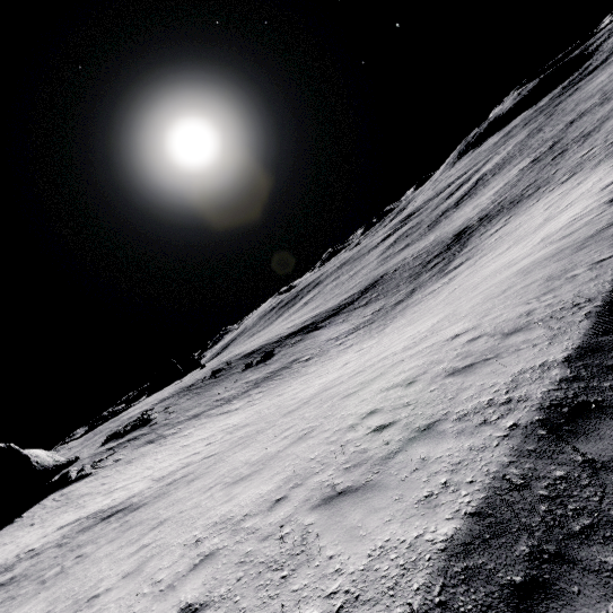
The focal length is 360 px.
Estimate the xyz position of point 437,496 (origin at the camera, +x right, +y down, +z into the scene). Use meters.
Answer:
(1.59, 2.30, 4.47)

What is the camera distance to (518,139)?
77156 millimetres

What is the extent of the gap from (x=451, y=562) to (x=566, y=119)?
74428 millimetres

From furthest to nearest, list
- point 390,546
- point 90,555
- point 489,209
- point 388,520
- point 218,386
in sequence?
point 489,209 → point 218,386 → point 90,555 → point 388,520 → point 390,546

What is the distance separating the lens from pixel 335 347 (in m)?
33.5

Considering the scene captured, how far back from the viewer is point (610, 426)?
459cm

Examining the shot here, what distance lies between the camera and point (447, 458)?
5112 millimetres

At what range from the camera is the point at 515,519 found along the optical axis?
3.77m

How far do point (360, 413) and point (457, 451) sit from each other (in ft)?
11.7

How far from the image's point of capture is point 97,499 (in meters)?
18.4

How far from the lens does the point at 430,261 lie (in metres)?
42.4

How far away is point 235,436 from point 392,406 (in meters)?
10.8

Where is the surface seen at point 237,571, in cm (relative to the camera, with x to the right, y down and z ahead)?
(-93, 359, 502)

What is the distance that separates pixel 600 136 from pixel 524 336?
1630 inches

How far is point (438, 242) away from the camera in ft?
159

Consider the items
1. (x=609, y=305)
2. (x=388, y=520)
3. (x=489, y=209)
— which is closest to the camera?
(x=388, y=520)

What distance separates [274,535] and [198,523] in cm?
293

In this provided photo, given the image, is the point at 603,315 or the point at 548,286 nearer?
the point at 603,315

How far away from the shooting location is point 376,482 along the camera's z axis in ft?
17.8

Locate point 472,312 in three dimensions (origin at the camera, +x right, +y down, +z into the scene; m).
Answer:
(5.94, 0.19, 12.95)

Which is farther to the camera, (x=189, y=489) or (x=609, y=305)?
(x=189, y=489)

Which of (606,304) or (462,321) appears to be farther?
(462,321)

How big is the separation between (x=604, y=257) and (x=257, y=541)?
11.8m
